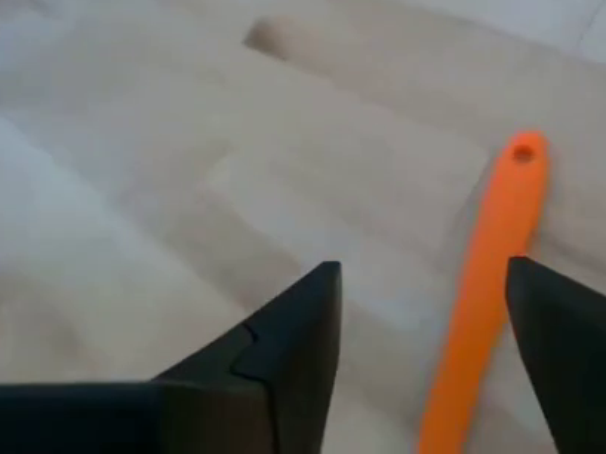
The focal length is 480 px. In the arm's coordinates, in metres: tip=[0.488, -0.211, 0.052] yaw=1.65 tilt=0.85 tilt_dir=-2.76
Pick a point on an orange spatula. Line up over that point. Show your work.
Orange spatula: at (511, 202)
Where the gripper would land: (456, 313)
Gap right in the image ≈ 0.021 m
Gap up in the image ≈ 0.033 m
Image right, in the arm's axes = (cos(yaw), sin(yaw)) = (cos(1.65), sin(1.65)) = (-0.079, 0.997)
Image up, in the arm's axes = (-sin(yaw), cos(yaw)) = (-0.997, -0.079)
Move = gap right * image right + gap up * image up = 0.021 * (-0.079, 0.997) + 0.033 * (-0.997, -0.079) = (-0.035, 0.018) m
Target = tip + move = (0.488, -0.211) + (-0.035, 0.018) = (0.453, -0.193) m
Length of the move = sqrt((-0.035)^2 + 0.018^2) = 0.039 m
Lined up to begin with (within 0.02 m)? 0.039 >= 0.02, so no
